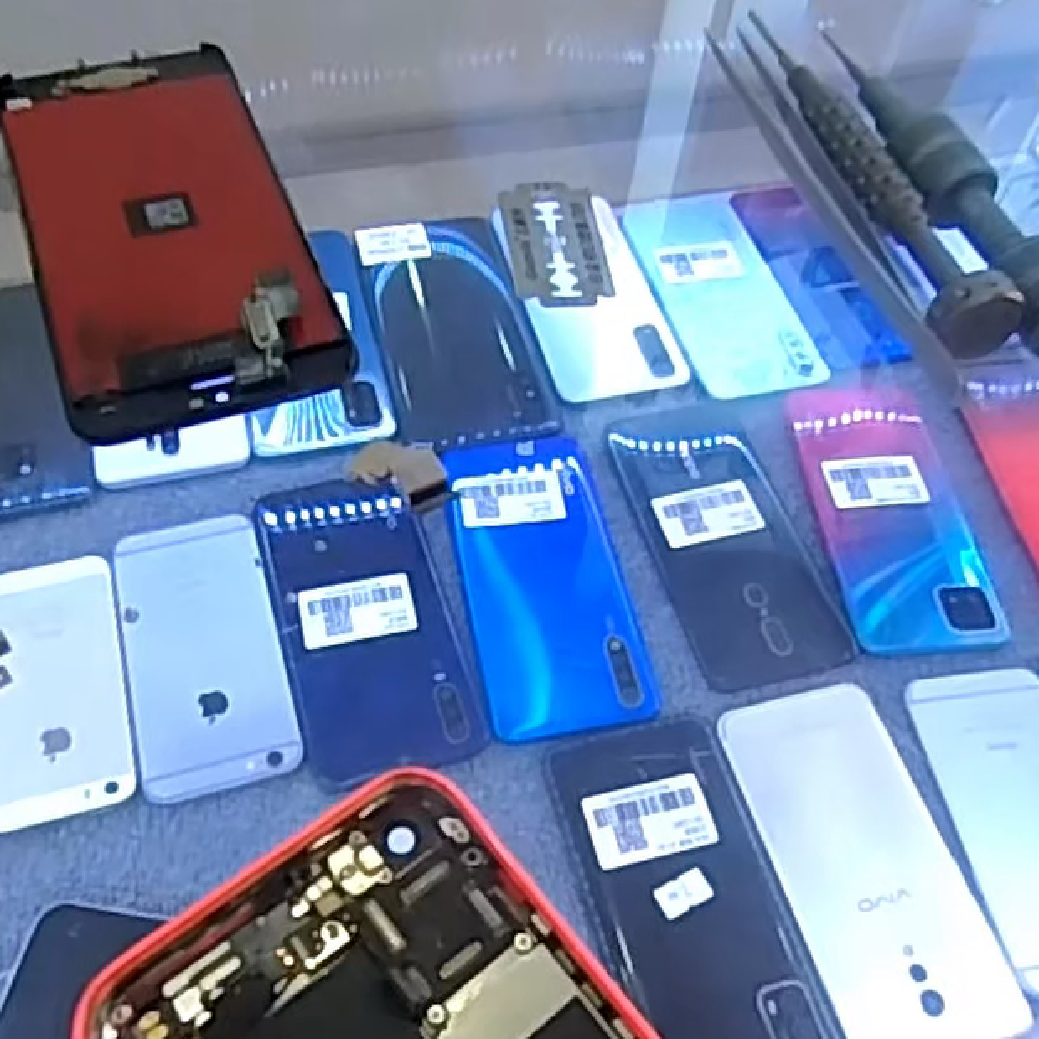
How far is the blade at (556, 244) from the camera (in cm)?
24.7
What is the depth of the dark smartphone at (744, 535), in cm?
54.0
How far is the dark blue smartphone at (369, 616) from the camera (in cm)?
49.8
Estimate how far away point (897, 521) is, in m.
0.551
